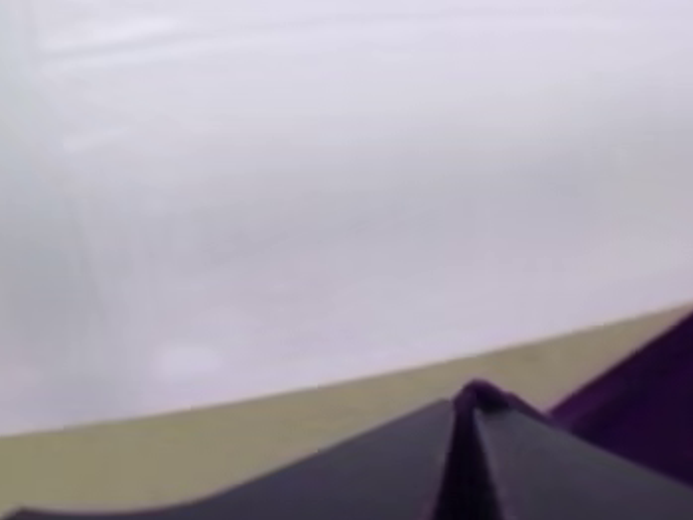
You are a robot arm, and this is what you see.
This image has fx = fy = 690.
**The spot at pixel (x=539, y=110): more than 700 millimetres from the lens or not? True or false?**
false

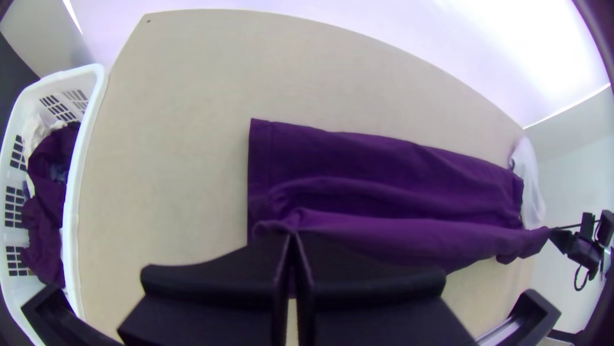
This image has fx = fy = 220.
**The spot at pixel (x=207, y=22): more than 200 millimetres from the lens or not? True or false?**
true

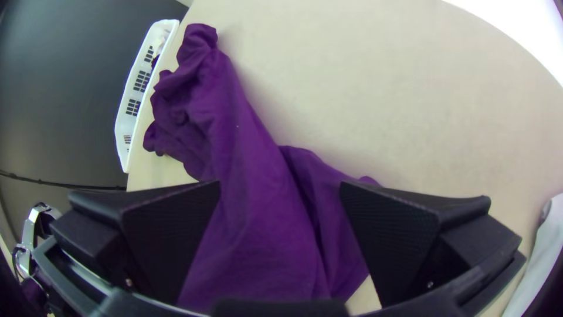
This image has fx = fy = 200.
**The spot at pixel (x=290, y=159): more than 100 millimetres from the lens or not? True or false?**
true

